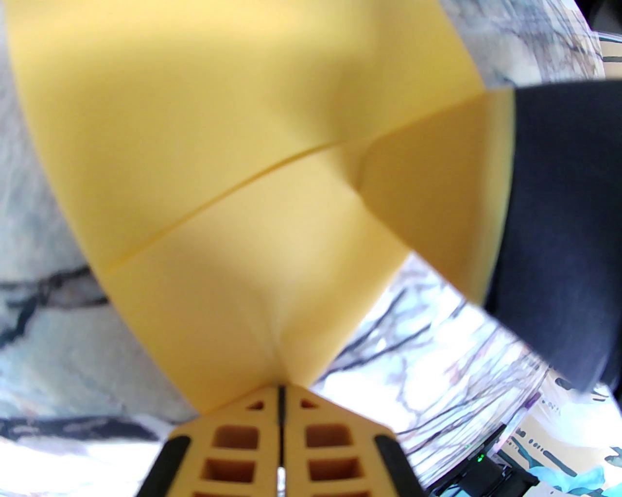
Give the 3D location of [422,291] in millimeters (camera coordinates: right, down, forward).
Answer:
(50, 19, 106)

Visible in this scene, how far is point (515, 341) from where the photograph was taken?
0.19 m

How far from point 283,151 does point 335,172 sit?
14 mm

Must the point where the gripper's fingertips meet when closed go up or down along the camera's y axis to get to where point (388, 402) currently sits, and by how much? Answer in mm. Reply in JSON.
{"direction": "down", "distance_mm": 27}

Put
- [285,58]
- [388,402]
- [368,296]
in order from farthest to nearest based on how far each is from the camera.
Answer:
1. [388,402]
2. [368,296]
3. [285,58]

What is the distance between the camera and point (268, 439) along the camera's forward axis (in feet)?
0.20

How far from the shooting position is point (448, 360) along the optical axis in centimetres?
13.7

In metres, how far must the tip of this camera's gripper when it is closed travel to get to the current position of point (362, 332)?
0.04

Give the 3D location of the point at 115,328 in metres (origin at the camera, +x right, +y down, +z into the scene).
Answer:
(-0.038, 0.020, 0.065)

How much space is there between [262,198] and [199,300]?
0.088 ft

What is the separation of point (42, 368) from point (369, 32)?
0.386 feet

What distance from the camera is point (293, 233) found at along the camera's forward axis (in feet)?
0.25

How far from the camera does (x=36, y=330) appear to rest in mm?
56

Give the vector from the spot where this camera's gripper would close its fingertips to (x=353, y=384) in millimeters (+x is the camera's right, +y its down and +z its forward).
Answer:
(31, 7, 15)

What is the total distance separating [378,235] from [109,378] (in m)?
0.08

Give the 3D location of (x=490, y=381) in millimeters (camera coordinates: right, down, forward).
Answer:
(163, 111, 192)

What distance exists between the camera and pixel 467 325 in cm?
13.3

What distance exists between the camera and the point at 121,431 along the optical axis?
7.3 centimetres

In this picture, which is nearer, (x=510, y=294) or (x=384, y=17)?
(x=510, y=294)

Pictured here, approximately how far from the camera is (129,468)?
7.9 cm

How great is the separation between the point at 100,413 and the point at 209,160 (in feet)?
0.24

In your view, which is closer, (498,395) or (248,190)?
(248,190)

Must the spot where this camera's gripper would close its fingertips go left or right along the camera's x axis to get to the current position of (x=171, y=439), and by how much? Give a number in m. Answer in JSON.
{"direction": "left", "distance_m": 0.019}

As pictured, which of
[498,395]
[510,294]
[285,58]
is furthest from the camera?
[498,395]

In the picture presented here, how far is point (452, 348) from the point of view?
0.13 metres

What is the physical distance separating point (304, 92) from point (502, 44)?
0.11 meters

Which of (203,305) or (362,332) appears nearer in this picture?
(203,305)
